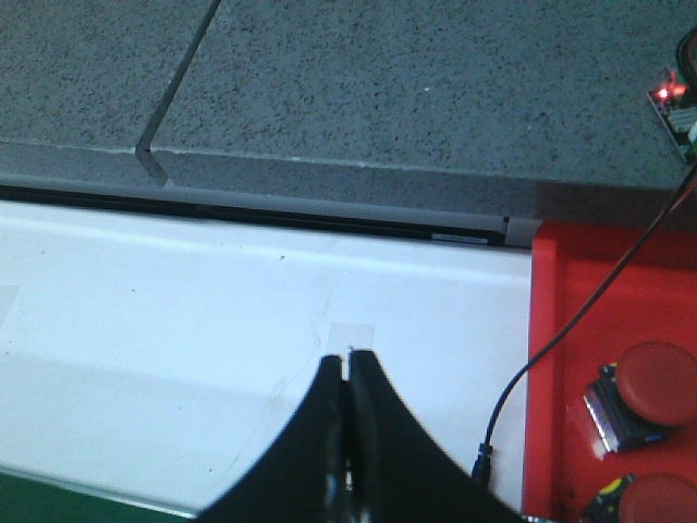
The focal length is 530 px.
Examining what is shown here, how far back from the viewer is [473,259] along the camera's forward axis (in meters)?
0.371

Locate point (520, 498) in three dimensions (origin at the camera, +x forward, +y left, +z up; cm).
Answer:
(29.1, -9.4, -13.4)

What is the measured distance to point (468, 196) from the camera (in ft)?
1.005

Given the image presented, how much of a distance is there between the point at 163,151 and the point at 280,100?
7.9 centimetres

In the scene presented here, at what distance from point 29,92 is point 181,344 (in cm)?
20.7

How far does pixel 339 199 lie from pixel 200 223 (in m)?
0.141

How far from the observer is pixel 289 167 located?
0.318 metres

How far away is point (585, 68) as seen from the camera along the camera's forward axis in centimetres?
31.4

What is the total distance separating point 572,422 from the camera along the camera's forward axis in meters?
0.306

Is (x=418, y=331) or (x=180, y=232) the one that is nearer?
(x=418, y=331)

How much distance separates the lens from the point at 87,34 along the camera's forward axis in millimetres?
404

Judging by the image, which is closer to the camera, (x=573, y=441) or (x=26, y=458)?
(x=573, y=441)

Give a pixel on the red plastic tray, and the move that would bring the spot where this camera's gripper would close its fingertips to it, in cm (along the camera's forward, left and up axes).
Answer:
(566, 361), offset (20.7, -13.0, -3.5)

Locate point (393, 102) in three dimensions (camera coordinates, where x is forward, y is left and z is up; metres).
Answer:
(0.323, -0.029, 0.088)

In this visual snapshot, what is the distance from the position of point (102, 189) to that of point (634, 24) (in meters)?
0.392

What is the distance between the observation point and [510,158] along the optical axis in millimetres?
290

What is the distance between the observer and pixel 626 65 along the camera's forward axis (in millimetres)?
311

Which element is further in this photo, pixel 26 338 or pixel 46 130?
pixel 26 338
